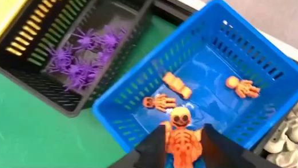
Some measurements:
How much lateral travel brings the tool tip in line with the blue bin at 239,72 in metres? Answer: 0.07 m right
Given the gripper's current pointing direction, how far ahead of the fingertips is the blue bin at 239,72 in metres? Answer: around 0.11 m
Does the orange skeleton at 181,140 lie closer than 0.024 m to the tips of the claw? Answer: no
